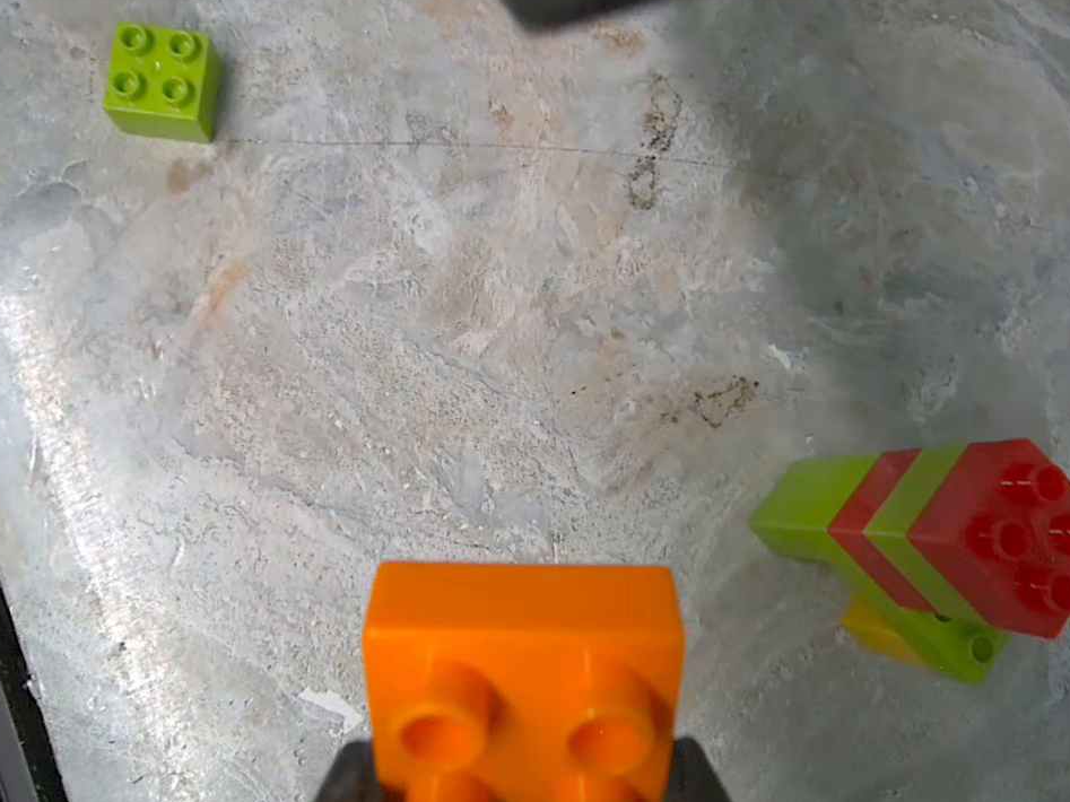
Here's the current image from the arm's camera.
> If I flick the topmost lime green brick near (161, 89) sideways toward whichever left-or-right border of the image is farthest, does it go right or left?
right
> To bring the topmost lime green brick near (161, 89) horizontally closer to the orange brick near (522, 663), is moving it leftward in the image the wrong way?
yes
